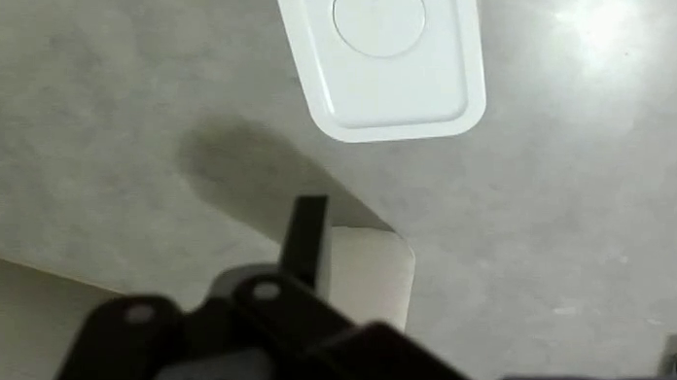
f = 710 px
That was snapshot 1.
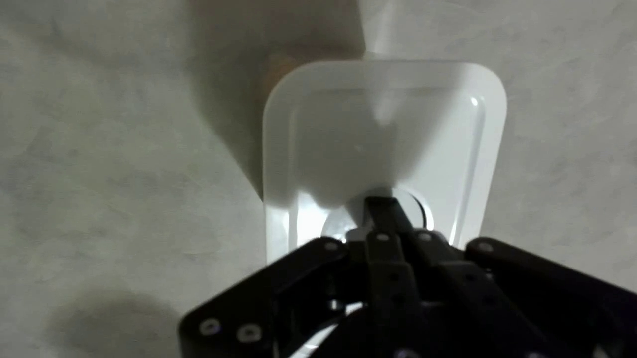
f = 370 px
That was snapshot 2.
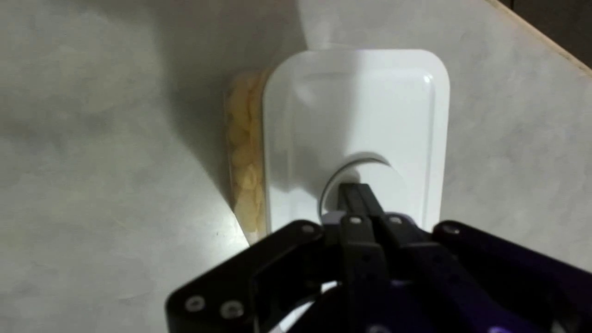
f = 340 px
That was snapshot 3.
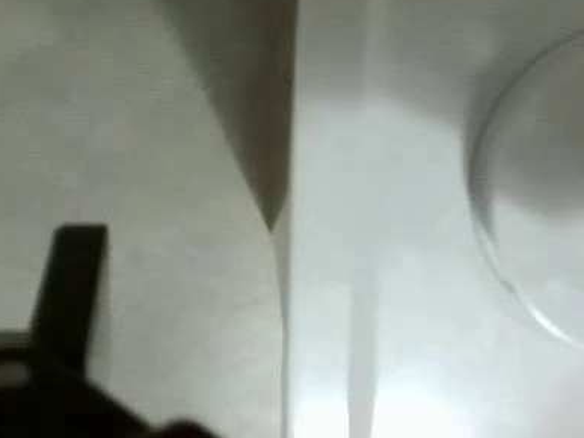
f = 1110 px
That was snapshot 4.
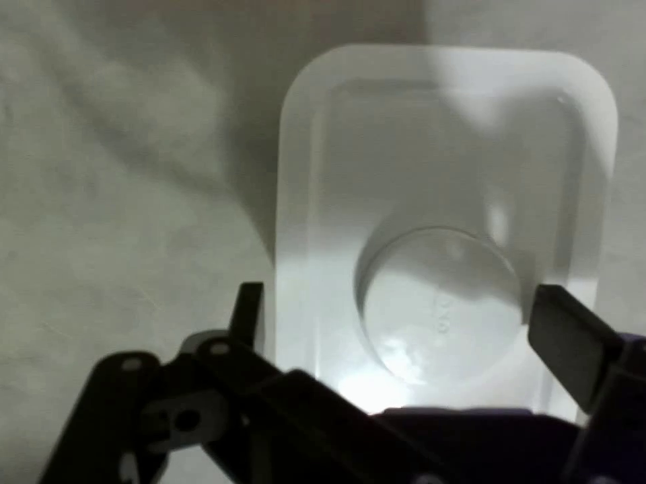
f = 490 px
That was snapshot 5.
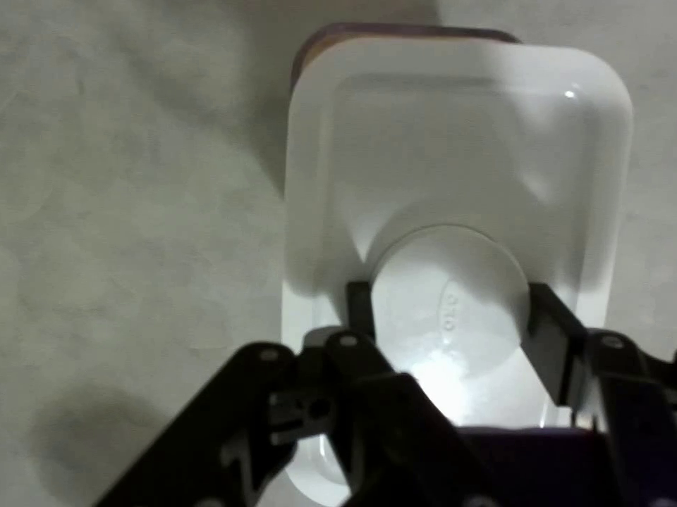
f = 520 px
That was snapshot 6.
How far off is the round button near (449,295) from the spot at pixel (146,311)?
About 30.5 cm.
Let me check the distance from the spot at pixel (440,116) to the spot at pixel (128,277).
31.5 cm or so.
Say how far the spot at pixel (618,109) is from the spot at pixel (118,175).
The distance is about 33.5 cm.
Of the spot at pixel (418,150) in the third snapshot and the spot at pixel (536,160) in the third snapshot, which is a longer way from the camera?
The spot at pixel (536,160) in the third snapshot lies farther out.
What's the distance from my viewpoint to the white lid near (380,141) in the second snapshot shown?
The white lid near (380,141) in the second snapshot shown sits about 15.9 cm away.
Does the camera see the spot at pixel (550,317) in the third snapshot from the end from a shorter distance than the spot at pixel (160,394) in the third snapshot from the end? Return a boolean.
true
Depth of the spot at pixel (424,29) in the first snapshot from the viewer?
Close to 38.1 cm.
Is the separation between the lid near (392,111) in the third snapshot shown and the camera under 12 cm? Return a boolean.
false
